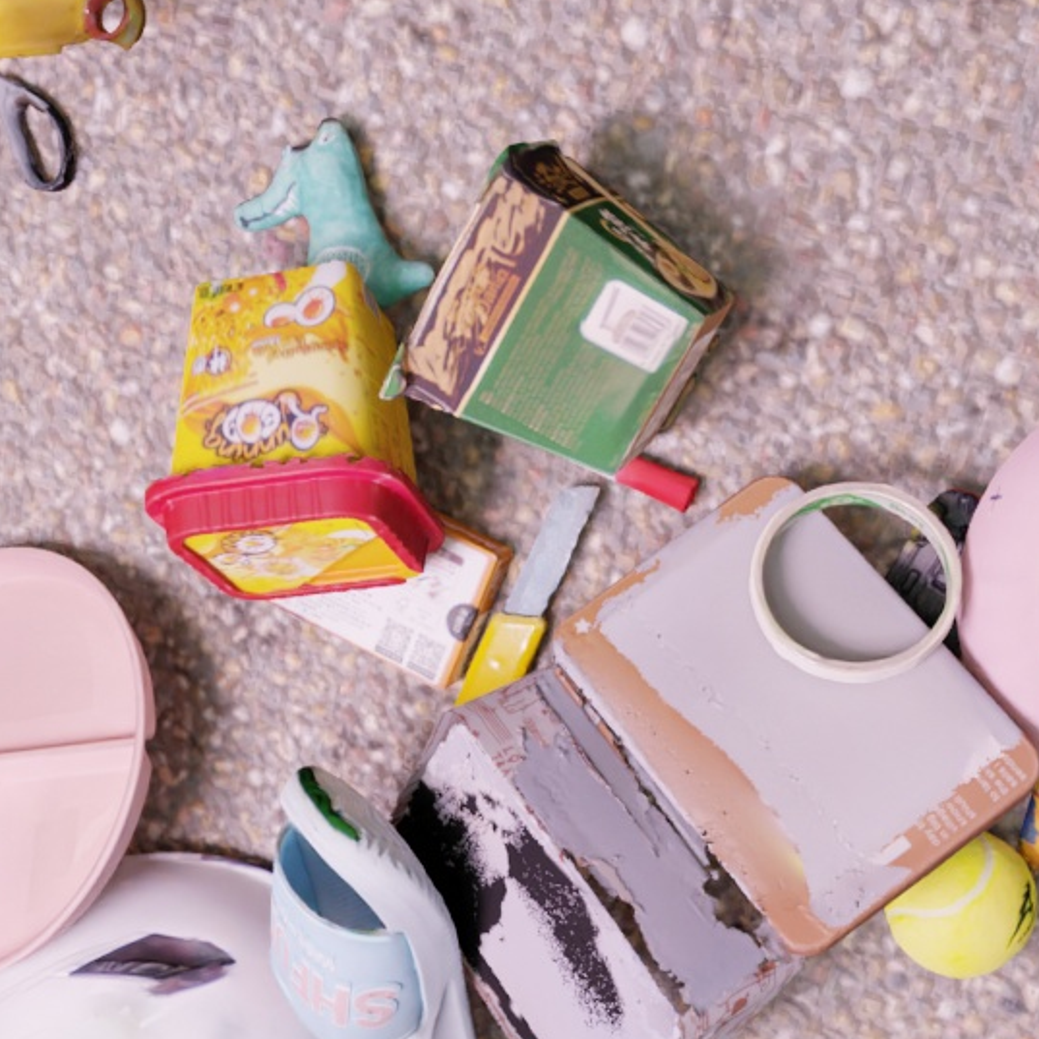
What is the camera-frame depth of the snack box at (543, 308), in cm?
75.6
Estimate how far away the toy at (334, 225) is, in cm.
82.8
